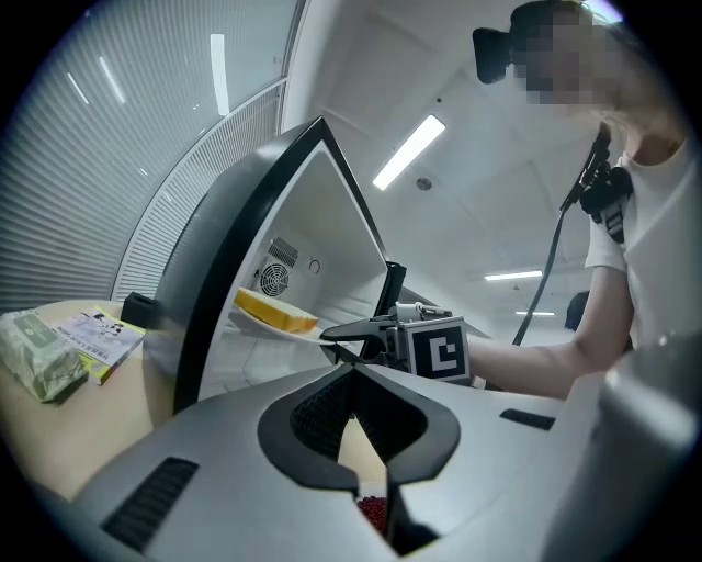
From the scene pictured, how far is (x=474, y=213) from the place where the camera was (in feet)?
8.534

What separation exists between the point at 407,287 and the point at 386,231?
53.10 inches

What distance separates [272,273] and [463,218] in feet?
12.041

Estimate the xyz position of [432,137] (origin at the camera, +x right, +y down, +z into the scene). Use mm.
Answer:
(801, -1434, 1206)

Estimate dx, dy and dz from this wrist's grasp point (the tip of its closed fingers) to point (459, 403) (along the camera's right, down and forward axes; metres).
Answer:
(0.040, -0.001, -0.053)

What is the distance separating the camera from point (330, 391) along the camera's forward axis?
0.266ft

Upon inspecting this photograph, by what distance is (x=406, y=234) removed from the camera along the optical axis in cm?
347.1

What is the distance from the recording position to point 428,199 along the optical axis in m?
2.765

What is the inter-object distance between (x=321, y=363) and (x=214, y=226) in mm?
433

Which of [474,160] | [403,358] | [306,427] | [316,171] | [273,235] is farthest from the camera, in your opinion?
[474,160]

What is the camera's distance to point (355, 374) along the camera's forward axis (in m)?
0.097

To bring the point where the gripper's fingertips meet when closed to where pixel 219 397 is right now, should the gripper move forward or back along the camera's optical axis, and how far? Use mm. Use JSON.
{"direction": "back", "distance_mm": 55}

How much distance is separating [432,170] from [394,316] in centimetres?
310.7

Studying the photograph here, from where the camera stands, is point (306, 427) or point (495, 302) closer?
point (306, 427)

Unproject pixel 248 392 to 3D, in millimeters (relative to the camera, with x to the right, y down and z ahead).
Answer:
(-49, 52, 65)

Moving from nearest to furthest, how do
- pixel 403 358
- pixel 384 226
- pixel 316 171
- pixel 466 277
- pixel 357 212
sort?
pixel 403 358, pixel 316 171, pixel 357 212, pixel 384 226, pixel 466 277

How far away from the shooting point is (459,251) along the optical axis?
11.503ft

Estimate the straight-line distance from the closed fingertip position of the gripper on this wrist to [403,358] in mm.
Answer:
73

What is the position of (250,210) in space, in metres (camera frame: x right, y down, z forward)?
(-0.083, -0.062, 0.120)

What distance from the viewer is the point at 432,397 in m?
0.064

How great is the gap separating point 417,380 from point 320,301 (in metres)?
0.461

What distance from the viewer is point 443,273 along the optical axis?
13.126 feet

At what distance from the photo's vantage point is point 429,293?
396.9 cm

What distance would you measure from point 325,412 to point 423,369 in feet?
0.309

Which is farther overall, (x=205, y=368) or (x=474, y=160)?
(x=474, y=160)

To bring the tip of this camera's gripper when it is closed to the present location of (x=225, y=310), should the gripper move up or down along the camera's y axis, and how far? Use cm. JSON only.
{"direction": "up", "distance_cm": 3.2}

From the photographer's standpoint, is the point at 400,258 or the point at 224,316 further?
the point at 400,258
